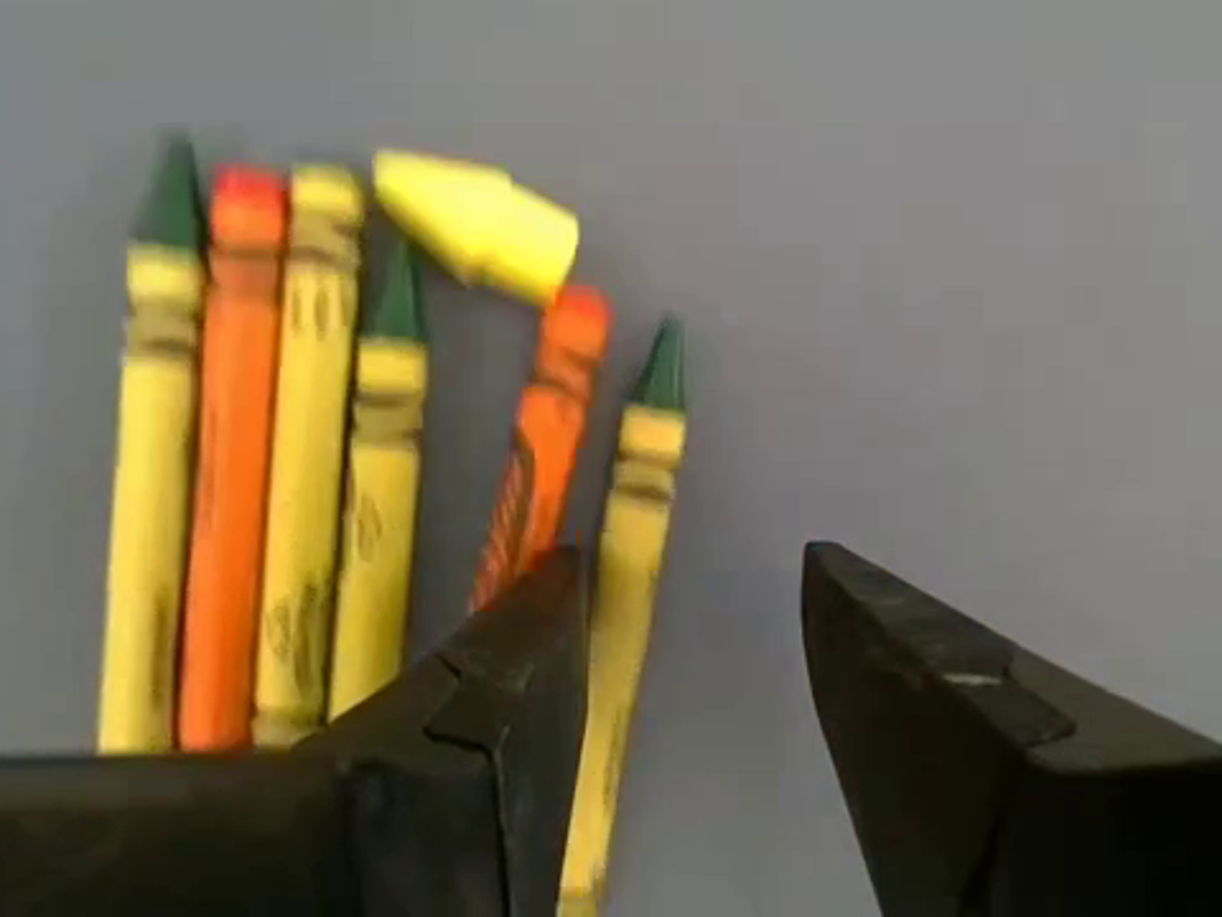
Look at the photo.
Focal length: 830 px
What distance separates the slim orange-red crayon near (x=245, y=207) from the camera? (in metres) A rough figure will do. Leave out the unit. 0.10
